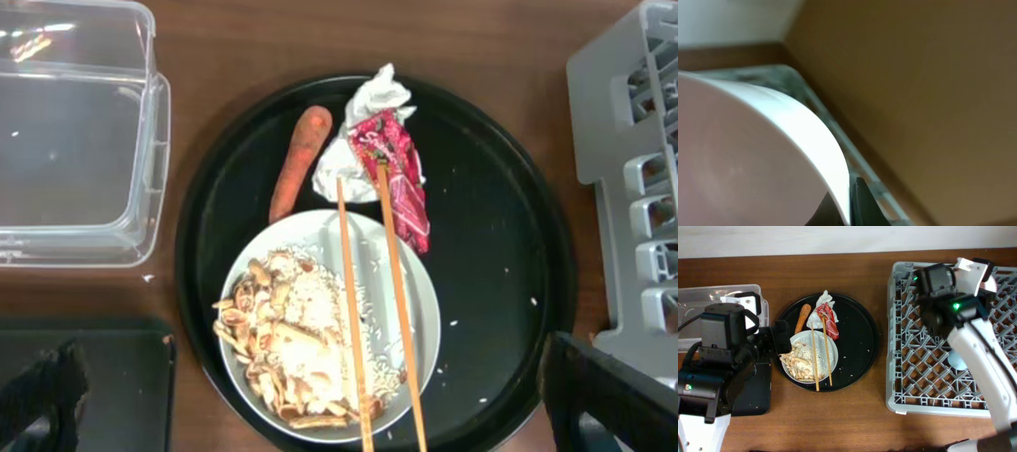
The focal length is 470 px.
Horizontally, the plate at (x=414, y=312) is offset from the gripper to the right.
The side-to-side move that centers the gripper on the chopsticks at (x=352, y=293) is 3 centimetres to the right.
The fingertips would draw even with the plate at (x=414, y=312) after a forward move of 25 centimetres.
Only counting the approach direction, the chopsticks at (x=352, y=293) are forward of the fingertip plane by 26 centimetres.
